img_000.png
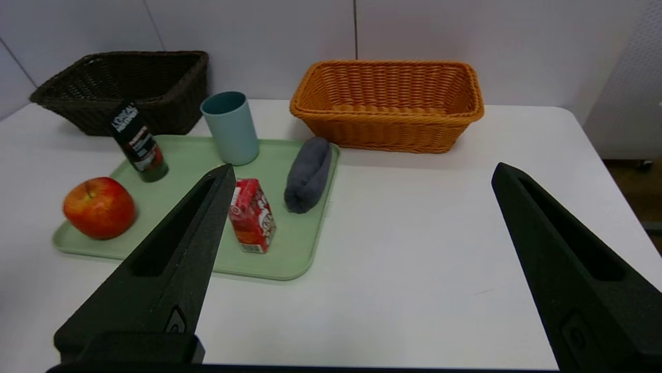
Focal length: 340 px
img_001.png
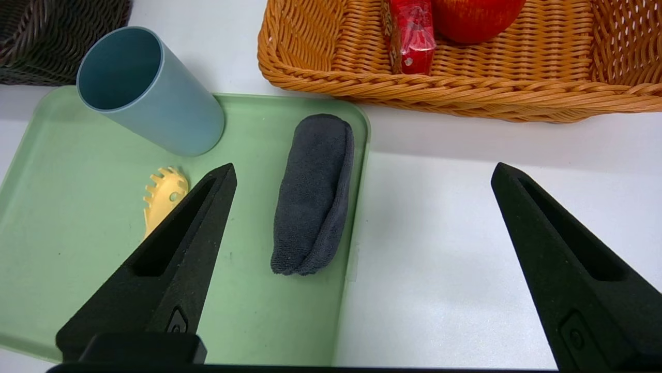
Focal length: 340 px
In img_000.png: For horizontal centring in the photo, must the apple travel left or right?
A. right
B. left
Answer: A. right
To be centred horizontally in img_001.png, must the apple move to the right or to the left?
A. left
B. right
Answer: A. left
